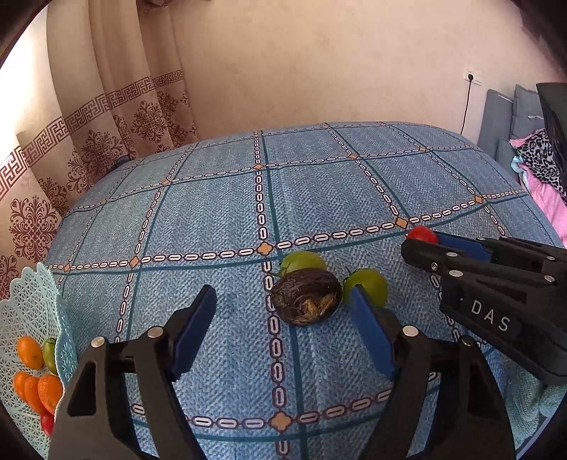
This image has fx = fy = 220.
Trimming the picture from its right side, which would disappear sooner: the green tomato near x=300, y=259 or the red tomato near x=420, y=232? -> The red tomato.
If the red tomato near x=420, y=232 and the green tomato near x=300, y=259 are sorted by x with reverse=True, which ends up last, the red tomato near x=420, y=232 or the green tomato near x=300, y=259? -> The green tomato.
